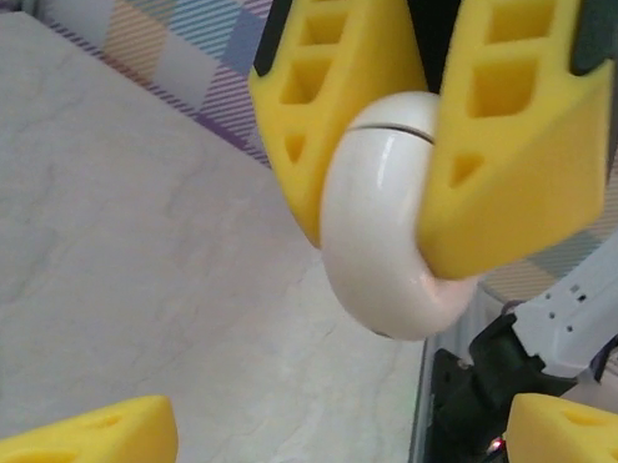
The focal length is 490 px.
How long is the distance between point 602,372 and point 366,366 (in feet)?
1.433

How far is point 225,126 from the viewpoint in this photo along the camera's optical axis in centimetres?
78.1

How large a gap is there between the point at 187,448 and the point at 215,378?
6.7 cm

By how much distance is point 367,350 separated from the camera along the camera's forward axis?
1.776 feet

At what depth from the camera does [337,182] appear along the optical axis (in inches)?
3.38

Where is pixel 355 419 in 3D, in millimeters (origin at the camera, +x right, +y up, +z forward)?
(44, -180, 463)

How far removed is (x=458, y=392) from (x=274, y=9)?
467 mm

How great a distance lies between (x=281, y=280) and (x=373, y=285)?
478mm

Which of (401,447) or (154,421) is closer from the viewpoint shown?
(154,421)

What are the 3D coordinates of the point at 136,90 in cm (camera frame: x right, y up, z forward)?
(-24.4, 20.0, 71.1)

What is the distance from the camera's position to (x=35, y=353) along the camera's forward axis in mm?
372

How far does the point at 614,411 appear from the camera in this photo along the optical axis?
0.684 meters

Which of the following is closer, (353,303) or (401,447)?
(353,303)

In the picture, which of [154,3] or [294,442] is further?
[154,3]

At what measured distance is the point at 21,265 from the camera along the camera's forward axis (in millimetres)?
421

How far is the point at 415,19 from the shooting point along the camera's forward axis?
0.107 metres

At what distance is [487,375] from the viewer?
43.9 cm

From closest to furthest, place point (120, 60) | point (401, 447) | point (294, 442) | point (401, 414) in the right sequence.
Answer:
1. point (294, 442)
2. point (401, 447)
3. point (401, 414)
4. point (120, 60)

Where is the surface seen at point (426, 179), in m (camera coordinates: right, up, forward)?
(0.020, 0.009, 0.082)

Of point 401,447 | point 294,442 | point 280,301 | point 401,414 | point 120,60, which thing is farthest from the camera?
point 120,60

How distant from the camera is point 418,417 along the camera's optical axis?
499 mm

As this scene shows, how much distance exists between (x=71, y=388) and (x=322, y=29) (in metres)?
0.353

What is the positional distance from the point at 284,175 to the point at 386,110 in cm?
2.2
